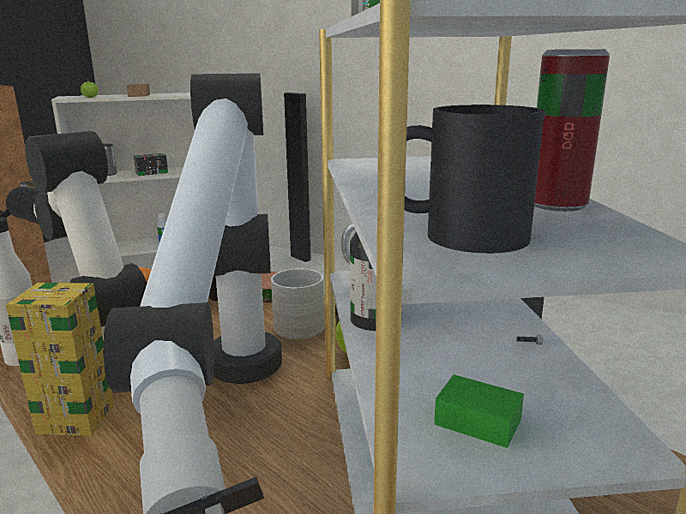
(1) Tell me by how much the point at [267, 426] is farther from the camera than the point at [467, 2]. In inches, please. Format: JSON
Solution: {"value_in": 18.2}
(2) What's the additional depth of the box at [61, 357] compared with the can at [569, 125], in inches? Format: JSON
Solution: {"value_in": 8.8}
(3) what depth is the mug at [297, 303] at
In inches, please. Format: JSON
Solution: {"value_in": 37.6}
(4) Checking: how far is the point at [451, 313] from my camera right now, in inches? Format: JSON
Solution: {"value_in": 26.7}
